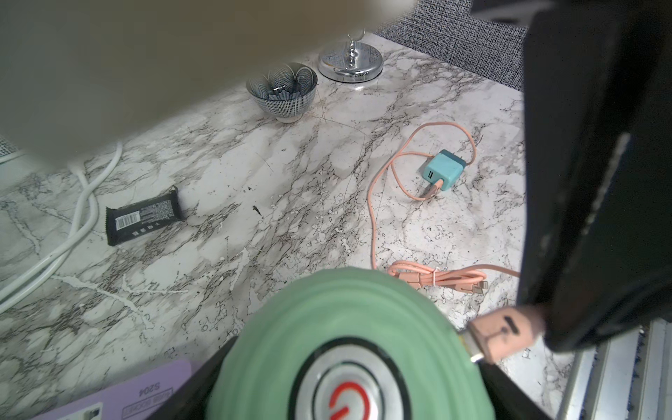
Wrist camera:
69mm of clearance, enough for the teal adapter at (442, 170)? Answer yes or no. yes
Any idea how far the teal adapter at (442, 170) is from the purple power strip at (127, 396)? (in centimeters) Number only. 36.9
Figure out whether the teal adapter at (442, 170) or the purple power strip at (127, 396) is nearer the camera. purple power strip
